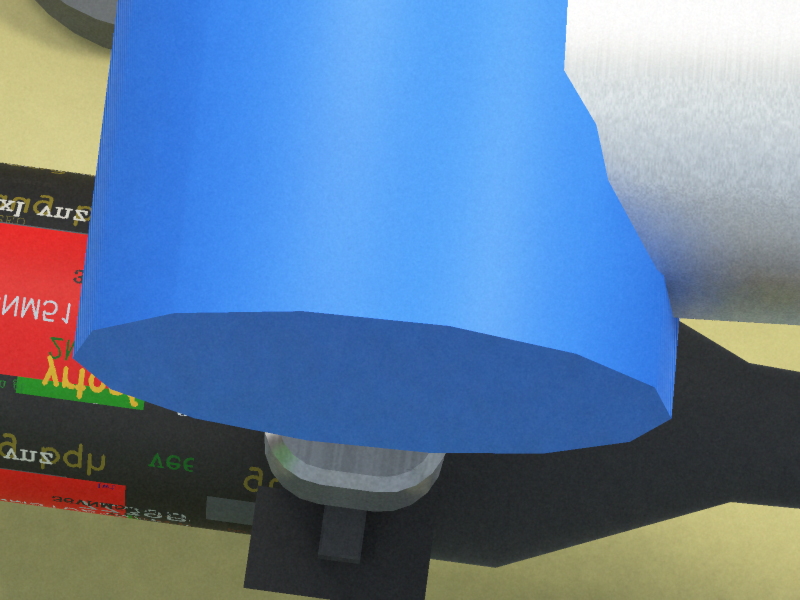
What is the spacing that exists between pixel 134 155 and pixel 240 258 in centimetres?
3.1

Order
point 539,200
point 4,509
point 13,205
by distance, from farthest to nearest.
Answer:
point 4,509 → point 13,205 → point 539,200

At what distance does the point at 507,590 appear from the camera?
0.860 meters

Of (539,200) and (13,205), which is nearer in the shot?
(539,200)

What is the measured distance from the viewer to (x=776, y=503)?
721 millimetres

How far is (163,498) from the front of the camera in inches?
27.68

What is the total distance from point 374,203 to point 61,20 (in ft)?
1.481

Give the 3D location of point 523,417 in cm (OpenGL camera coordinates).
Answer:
(2.0, -1.9, -50.7)

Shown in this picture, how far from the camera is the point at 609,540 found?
0.863 meters

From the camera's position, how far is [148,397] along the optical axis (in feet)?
1.707

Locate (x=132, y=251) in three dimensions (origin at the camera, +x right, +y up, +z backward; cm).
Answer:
(-4.0, 0.7, -47.4)

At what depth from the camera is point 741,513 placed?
866mm

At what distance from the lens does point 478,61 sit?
463mm

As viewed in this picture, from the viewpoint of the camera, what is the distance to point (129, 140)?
482mm

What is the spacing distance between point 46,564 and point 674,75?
1.408 ft

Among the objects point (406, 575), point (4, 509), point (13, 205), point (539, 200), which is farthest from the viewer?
point (4, 509)

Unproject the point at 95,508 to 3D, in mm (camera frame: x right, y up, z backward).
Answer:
(-68, -47, -713)

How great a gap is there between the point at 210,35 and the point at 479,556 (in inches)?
10.30

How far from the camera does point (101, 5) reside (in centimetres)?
87.4

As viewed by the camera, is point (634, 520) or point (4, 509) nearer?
point (634, 520)

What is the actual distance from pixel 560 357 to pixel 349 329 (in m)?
0.031

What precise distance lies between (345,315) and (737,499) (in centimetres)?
28.4

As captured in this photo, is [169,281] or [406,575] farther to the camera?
[406,575]
